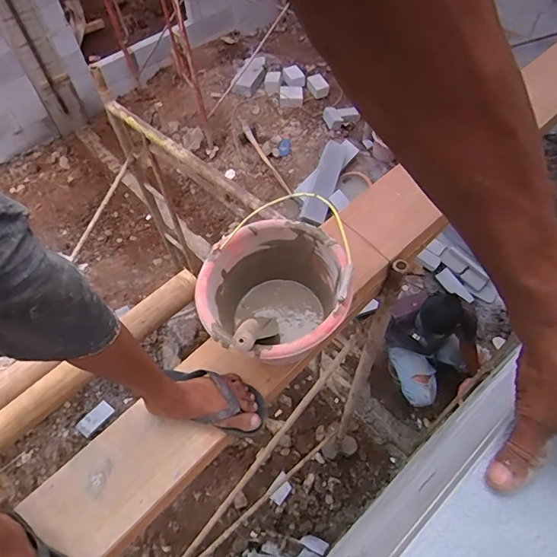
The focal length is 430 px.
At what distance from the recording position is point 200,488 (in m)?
2.161

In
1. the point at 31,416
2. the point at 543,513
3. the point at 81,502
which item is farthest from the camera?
the point at 31,416

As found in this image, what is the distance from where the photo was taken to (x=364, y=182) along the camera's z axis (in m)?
2.582

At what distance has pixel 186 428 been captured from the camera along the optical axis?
2.759 ft

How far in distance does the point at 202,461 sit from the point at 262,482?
1.461 metres

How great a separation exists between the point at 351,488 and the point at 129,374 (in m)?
1.805

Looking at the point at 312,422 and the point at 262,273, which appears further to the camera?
the point at 312,422

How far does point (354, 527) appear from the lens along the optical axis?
80.02 inches

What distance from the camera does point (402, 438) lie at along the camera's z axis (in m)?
2.221

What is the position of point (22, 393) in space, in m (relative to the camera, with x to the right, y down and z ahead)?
(-0.507, 0.228, 0.856)

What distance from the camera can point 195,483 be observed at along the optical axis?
7.178ft

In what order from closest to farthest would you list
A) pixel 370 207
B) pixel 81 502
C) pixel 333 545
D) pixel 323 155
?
pixel 81 502 < pixel 370 207 < pixel 333 545 < pixel 323 155

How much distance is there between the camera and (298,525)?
2.078m

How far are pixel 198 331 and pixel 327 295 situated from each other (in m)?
1.796

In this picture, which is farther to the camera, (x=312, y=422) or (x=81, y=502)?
(x=312, y=422)

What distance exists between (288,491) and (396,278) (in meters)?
1.538

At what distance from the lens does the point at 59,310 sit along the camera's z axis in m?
0.499

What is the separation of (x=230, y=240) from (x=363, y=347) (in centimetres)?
61.1

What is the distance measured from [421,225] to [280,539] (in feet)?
5.874

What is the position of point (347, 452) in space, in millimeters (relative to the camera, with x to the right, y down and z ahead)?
(353, 891, 2218)

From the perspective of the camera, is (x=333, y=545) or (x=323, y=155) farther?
(x=323, y=155)

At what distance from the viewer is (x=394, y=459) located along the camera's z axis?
2.190 m

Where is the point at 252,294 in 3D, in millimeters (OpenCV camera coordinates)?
(-57, 35, 936)
